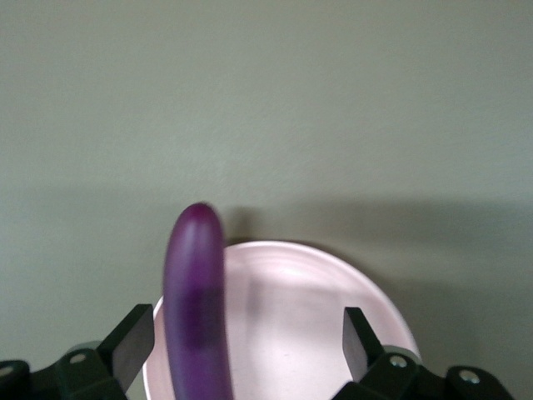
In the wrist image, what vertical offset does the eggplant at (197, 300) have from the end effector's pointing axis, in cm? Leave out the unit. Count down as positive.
-0.3
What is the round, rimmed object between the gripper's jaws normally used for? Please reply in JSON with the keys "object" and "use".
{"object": "plate", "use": "holding or serving food"}
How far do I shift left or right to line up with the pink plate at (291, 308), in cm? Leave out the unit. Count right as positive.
+2.7
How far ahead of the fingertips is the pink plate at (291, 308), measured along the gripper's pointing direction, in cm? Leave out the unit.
7.5
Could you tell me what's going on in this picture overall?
A long, glossy purple object that looks like an eggplant is at a pale pink plate, seen against a plain grey-green surface. Two black gripper fingers reach in from the bottom corners, and soft shadows fall to the right of the plate.
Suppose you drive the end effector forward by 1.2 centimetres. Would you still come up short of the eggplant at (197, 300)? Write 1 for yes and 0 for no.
1
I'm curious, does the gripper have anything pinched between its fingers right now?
No, its jaws look open.
